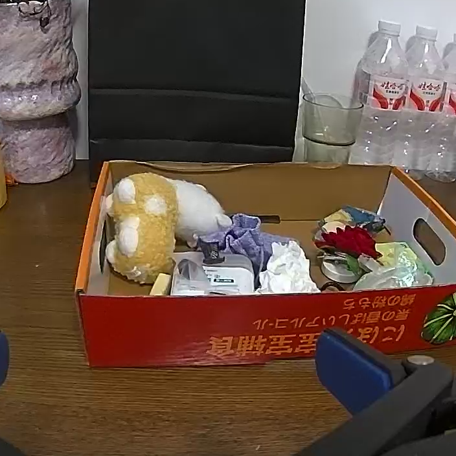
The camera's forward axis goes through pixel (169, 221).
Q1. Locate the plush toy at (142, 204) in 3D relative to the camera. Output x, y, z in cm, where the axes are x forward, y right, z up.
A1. [42.9, -1.9, 0.8]

